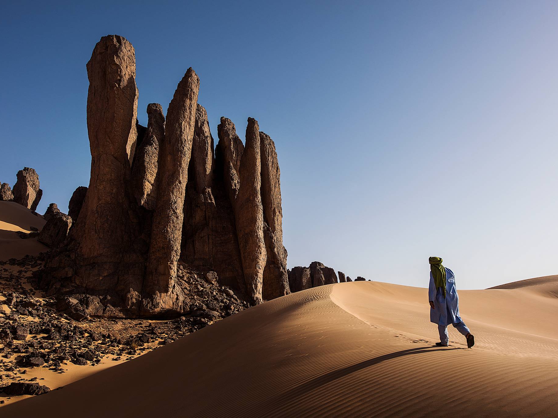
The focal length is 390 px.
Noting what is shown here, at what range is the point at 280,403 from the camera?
461 cm

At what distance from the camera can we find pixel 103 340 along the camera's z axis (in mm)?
13757

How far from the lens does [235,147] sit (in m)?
25.2

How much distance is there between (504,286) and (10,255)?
38.0m

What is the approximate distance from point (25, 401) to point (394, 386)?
8.95 meters

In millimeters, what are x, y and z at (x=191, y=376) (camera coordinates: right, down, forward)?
(-1728, 3300, 7604)

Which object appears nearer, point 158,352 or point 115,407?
point 115,407

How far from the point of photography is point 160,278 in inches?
661

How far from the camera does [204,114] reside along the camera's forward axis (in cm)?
2412

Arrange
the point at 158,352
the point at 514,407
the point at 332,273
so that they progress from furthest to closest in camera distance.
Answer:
the point at 332,273, the point at 158,352, the point at 514,407

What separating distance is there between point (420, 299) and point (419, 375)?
19260 millimetres

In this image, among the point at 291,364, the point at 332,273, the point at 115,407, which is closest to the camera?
the point at 291,364

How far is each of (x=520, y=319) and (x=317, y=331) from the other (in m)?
16.9

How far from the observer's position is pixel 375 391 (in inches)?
159

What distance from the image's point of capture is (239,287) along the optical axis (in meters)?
21.1

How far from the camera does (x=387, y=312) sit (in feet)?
39.5

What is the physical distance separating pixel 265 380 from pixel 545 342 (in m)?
10.2

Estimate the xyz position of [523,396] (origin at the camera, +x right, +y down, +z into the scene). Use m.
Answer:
(2.05, 1.57, 3.28)

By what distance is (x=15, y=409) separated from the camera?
333 inches

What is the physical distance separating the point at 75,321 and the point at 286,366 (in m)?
11.6

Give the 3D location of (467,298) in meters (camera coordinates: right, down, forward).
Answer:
(11.52, 5.49, 23.84)

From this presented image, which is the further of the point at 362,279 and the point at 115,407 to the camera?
the point at 362,279

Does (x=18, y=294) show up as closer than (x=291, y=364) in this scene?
No
